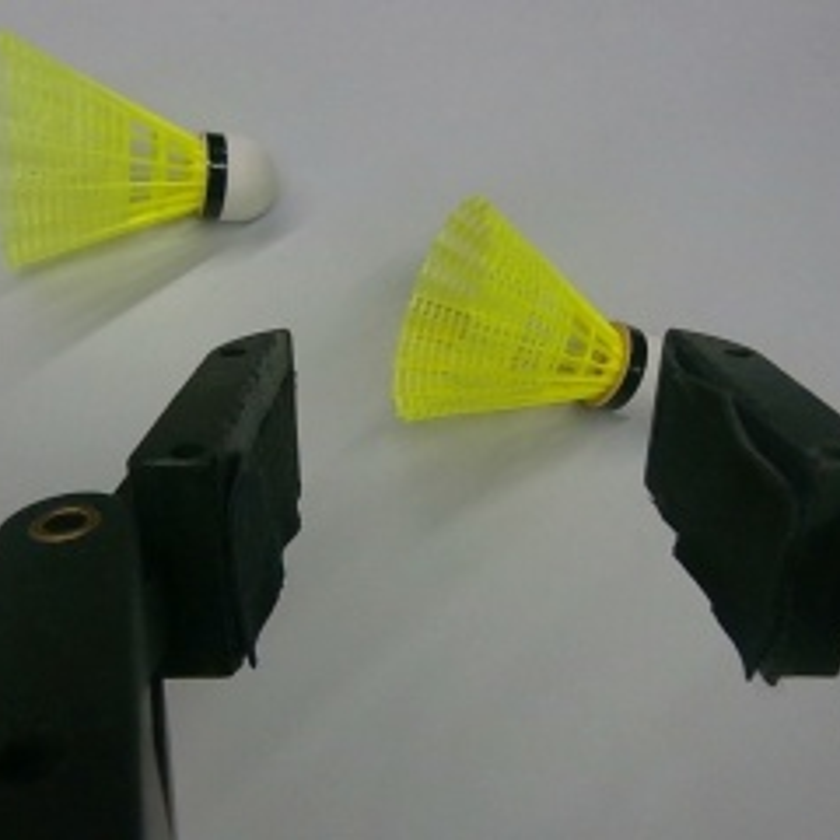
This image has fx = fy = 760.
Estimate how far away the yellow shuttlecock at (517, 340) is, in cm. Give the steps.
Physical size: about 4.9 cm
Edge pixels: (512, 230), (521, 405)
Apparent size = sqrt((521 - 512)^2 + (405 - 230)^2) = 175 px
Distance from the camera = focal length * physical size / apparent size = 760 * 4.9 / 175 = 21.3 cm
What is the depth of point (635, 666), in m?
0.212
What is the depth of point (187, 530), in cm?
7.7
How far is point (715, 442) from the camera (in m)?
0.090
